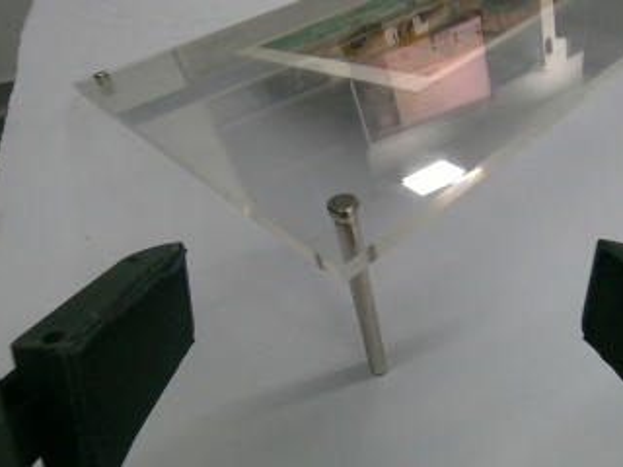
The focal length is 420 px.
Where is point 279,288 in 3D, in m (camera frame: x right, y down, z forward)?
(-0.012, 0.022, 0.170)

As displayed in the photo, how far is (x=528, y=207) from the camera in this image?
18.9 cm

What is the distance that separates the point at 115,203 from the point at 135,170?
0.024 m

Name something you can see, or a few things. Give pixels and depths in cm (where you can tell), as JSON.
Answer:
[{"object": "corner leg", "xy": [363, 292], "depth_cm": 12.5}, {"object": "plate", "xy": [250, 146]}]

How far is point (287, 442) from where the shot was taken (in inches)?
5.29

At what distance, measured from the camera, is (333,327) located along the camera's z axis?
158 mm

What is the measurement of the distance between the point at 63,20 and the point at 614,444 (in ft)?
1.413

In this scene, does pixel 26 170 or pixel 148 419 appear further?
pixel 26 170

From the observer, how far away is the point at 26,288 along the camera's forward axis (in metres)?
0.180

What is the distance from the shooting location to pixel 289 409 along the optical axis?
0.141 meters

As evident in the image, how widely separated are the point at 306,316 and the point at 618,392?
0.110 m

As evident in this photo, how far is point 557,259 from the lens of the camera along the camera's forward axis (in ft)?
0.555

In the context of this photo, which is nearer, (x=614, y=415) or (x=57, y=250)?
(x=614, y=415)

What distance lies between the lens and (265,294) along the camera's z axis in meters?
0.169

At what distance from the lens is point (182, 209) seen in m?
0.203

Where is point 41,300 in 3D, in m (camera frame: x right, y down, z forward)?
(-0.107, 0.027, 0.176)

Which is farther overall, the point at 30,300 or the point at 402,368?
the point at 30,300

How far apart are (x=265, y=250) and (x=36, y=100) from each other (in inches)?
7.77
